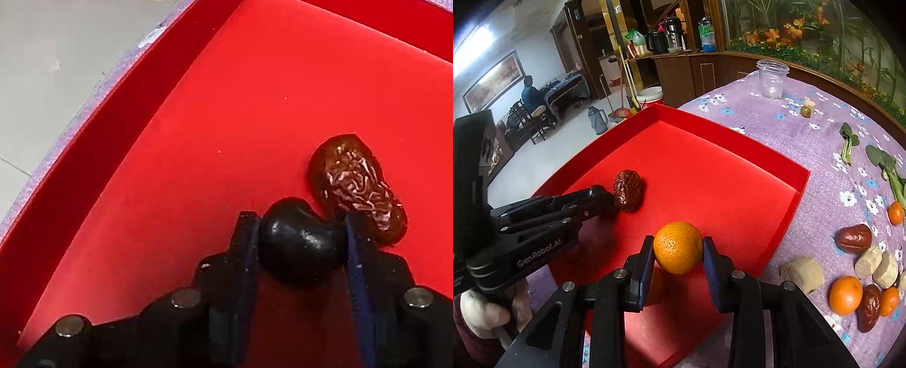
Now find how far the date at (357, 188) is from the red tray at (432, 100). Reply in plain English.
The Euclidean distance from the red tray at (432, 100) to the date at (357, 188) measures 96 mm.

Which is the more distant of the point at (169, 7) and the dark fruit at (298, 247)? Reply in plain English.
Of the point at (169, 7) and the dark fruit at (298, 247), the more remote from the camera is the point at (169, 7).

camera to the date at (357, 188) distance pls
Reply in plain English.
By my estimate, the date at (357, 188) is 126 mm from the camera.

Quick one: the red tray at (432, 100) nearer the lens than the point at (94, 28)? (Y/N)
Y

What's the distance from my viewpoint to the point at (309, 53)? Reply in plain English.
In camera coordinates, the point at (309, 53) has a depth of 188 mm.

